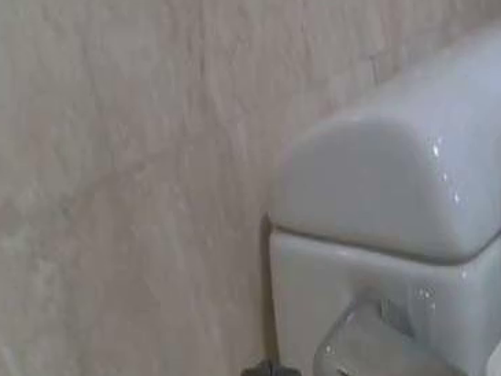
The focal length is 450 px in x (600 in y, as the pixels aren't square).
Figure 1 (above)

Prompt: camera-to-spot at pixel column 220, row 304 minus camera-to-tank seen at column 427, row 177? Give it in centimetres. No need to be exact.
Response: 11

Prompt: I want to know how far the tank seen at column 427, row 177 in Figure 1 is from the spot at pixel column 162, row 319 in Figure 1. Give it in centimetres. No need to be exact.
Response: 19

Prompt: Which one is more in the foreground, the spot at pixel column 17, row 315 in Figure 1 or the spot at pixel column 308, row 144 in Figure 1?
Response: spot at pixel column 17, row 315 in Figure 1

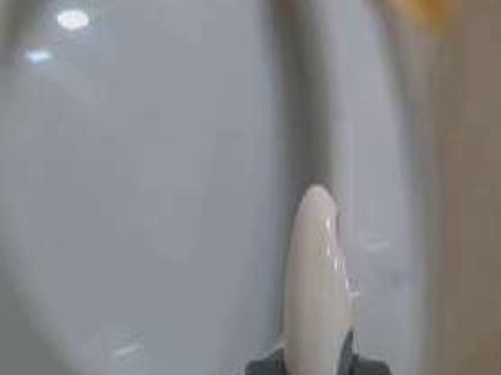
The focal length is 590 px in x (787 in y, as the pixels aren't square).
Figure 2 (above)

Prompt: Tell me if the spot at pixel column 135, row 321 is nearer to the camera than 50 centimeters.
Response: Yes.

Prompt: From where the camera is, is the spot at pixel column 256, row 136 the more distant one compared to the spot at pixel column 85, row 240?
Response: Yes.

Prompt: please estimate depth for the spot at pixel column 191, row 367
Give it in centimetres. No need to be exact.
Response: 36

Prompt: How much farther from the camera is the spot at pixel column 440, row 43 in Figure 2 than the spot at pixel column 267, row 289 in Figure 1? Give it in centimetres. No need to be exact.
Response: 56

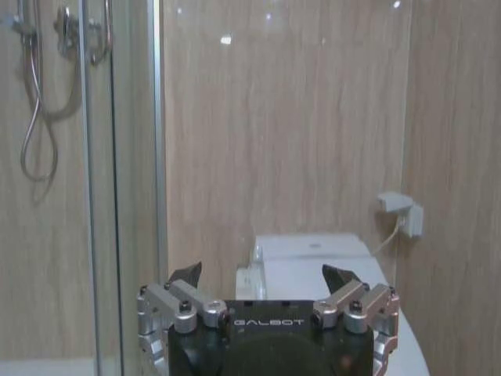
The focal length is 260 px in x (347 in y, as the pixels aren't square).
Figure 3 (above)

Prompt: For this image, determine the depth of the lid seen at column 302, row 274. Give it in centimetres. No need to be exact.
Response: 78

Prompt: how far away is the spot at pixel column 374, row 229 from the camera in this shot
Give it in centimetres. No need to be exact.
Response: 115

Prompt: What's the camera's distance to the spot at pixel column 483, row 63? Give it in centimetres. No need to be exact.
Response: 76

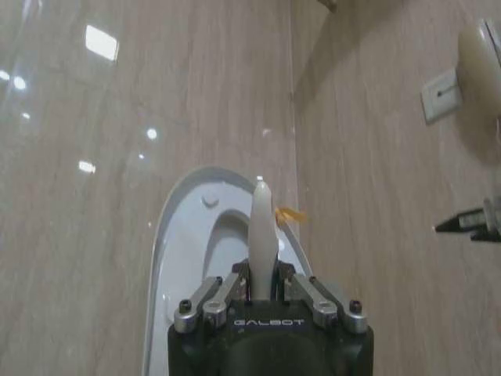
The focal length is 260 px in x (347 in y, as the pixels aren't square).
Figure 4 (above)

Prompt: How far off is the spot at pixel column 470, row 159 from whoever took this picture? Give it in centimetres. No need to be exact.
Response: 62

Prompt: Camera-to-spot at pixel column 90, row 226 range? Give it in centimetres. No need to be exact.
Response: 67

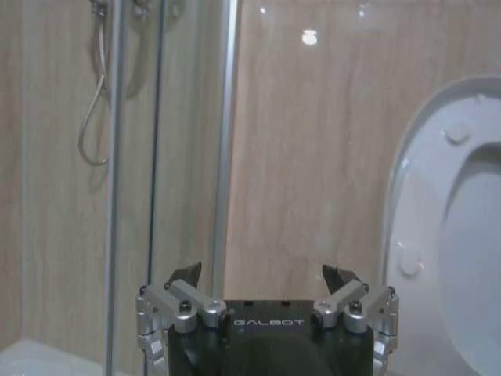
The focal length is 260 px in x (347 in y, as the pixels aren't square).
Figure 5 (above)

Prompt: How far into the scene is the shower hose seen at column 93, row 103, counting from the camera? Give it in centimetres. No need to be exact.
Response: 96

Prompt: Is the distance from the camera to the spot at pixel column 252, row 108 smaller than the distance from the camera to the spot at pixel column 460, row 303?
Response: No.

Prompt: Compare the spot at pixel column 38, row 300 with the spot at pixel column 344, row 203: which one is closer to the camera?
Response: spot at pixel column 344, row 203

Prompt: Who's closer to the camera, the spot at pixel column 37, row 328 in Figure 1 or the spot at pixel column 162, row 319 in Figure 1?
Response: spot at pixel column 37, row 328 in Figure 1

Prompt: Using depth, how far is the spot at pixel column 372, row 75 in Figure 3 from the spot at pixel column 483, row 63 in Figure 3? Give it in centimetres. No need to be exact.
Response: 38

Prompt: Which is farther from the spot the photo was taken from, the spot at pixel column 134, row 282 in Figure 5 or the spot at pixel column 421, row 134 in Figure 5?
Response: spot at pixel column 134, row 282 in Figure 5

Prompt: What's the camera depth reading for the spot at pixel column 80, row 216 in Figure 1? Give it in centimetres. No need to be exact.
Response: 28

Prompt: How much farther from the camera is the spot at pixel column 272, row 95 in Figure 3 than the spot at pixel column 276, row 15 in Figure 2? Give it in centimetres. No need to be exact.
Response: 62

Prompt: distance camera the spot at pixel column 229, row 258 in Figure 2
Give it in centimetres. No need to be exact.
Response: 39

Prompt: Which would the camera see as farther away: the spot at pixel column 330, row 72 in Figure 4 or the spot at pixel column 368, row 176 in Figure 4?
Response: spot at pixel column 330, row 72 in Figure 4

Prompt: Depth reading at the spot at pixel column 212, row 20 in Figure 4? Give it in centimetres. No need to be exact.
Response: 109

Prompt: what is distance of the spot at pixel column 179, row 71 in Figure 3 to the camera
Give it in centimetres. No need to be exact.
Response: 103

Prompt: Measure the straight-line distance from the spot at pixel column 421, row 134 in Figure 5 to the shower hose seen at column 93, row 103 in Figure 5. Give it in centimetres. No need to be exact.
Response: 106

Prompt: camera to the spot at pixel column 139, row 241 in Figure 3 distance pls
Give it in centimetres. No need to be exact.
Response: 100

